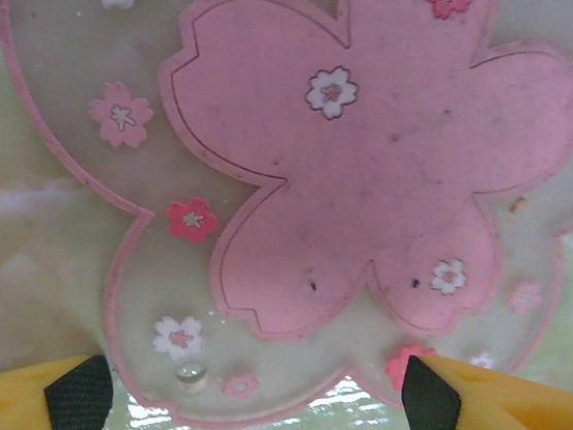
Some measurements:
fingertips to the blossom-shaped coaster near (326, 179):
1.7 inches
